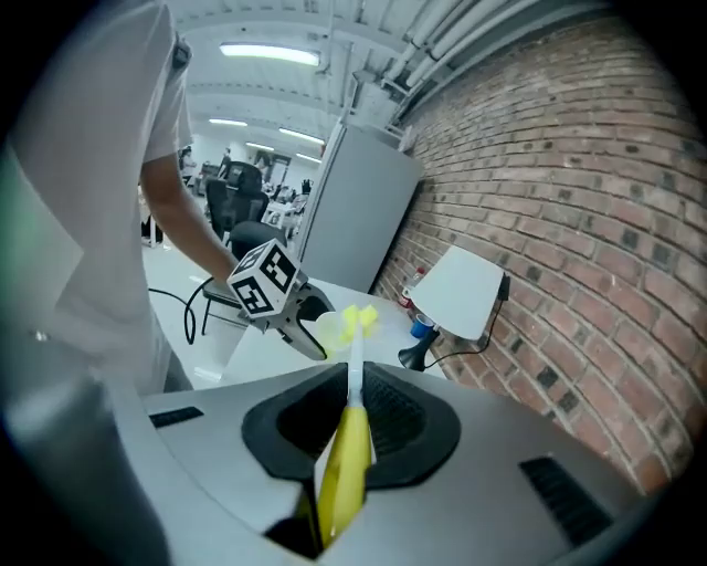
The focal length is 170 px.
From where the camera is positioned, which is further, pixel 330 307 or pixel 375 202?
pixel 375 202

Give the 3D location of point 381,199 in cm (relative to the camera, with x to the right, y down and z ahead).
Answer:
(14.3, -45.8, 88.2)

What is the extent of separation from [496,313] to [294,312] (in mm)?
506

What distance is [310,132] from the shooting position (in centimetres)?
357.6

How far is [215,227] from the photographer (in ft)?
3.331

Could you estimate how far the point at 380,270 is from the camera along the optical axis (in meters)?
1.215

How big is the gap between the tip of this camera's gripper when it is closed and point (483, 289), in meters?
0.340

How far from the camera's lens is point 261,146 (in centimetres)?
368.0

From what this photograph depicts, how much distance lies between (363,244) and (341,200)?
285mm

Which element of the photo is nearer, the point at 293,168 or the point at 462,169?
the point at 462,169

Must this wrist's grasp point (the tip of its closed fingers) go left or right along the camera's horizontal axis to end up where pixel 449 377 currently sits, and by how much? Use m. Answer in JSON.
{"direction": "right", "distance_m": 0.311}

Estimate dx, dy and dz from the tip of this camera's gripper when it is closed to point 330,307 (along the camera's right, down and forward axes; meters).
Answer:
(-0.041, -0.002, 0.203)

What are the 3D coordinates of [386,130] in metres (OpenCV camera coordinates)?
(0.264, -1.329, 1.176)

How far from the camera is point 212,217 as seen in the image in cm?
97.0

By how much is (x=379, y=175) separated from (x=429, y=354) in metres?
0.896

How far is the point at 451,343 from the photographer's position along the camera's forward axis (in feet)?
1.648

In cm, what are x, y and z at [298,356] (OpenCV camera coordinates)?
(-13.4, 17.7, 35.9)

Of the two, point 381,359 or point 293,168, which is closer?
point 381,359

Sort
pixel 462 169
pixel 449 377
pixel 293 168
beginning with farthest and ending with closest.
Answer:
pixel 293 168 > pixel 462 169 > pixel 449 377

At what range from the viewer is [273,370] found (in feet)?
0.985

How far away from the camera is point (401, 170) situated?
824 millimetres

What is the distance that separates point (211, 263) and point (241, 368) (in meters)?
0.208

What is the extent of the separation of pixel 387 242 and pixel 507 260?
0.688m

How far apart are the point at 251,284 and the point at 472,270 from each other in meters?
0.393

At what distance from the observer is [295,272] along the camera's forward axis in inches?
9.37

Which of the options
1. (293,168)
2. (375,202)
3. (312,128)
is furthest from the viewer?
(293,168)

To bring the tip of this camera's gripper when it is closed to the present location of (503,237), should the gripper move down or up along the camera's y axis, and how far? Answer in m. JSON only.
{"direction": "up", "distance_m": 0.188}
